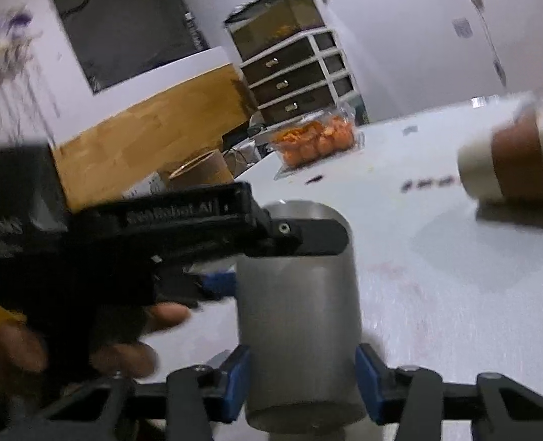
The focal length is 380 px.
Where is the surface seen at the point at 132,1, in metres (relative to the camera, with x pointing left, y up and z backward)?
(0.641, 0.996, -1.410)

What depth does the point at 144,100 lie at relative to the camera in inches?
53.35

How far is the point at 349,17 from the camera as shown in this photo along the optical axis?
1231 millimetres

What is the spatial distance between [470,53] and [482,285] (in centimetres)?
114.0

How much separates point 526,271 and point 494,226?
0.070 m

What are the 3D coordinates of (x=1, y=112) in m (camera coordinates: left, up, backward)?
(0.895, 0.377, -0.969)

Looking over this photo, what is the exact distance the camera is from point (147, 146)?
4.428 ft

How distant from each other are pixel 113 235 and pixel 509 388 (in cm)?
13.6

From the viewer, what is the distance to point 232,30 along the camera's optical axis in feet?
4.424

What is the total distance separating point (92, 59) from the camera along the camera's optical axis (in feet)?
4.175

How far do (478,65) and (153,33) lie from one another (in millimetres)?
1317

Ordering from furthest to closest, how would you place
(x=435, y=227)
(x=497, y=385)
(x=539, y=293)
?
(x=435, y=227) > (x=539, y=293) > (x=497, y=385)

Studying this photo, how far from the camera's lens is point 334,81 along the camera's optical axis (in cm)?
125.4

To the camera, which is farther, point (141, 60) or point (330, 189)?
point (141, 60)

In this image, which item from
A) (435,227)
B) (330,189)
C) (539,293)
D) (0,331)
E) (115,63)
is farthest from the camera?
(115,63)

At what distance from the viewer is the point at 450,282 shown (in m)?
0.238

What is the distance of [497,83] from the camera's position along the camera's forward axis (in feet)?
3.373

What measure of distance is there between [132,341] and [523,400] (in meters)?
0.167

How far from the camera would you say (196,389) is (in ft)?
0.272

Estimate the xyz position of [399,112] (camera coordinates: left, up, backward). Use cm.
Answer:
(-47.2, 41.7, -132.2)

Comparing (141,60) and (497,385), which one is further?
(141,60)

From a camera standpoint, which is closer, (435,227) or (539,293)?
(539,293)

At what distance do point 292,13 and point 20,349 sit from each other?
129.9 centimetres
